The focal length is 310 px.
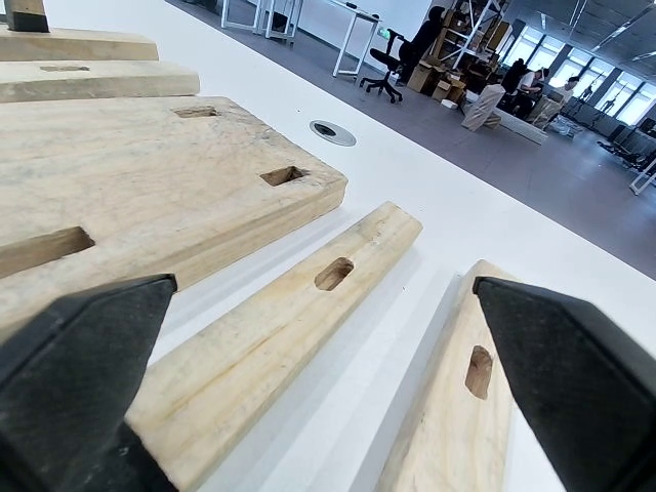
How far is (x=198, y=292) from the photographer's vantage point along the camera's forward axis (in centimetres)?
14.3

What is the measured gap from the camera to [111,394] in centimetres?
6.5

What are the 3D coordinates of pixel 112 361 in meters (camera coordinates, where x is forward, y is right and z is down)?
(0.066, -0.045, 0.021)

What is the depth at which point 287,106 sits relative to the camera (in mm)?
377

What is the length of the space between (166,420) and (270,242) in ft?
0.368

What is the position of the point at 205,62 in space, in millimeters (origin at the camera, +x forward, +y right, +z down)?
(391, -153, -254)

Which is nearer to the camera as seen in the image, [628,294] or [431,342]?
[431,342]

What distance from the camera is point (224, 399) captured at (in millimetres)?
96

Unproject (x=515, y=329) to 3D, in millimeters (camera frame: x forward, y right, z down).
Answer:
(76, 46, 16)

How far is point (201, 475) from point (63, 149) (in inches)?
6.16

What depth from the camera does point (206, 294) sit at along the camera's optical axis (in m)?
0.144

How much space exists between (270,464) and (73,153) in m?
0.162

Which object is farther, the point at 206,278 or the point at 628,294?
the point at 628,294

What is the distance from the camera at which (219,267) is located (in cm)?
15.5

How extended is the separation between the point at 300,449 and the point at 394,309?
3.69 inches

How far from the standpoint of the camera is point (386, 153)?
1.238 ft

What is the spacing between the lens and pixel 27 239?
0.349 ft

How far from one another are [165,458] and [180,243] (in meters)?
0.079

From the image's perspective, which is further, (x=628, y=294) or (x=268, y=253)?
(x=628, y=294)

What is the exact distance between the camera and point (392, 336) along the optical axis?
0.539 ft

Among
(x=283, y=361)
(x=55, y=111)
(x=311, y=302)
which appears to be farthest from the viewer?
(x=55, y=111)

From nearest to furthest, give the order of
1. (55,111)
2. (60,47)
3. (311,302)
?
(311,302), (55,111), (60,47)

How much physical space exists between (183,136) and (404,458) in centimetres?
20.3
